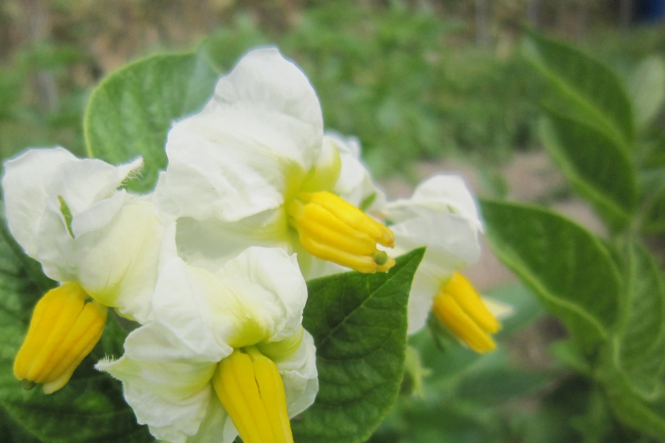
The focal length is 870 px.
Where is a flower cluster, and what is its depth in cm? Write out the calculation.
Pixel: (228, 261)
Edges: (39, 302), (474, 208)
Size in the image = sqrt((474 - 39)**2 + (302 - 208)**2) = 445 px
Real size ~ 2.9 cm
Distance = focal length * real size / size in the image = 870 * 2.9 / 445 = 5.7 cm
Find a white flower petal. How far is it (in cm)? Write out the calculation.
Pixel: (243, 143)
Edges: (178, 215), (302, 75)
Size in the image = sqrt((302 - 178)**2 + (215 - 75)**2) = 187 px
Real size ~ 1.3 cm
Distance = focal length * real size / size in the image = 870 * 1.3 / 187 = 6.0 cm
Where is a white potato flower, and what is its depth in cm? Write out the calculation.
Pixel: (78, 253)
Edges: (61, 386), (81, 160)
Size in the image = sqrt((81 - 61)**2 + (386 - 160)**2) = 227 px
Real size ~ 1.5 cm
Distance = focal length * real size / size in the image = 870 * 1.5 / 227 = 5.7 cm
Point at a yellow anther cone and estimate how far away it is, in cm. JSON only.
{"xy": [256, 405], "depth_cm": 5.4}
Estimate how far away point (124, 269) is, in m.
0.056
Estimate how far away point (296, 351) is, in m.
0.057
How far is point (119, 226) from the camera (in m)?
0.056
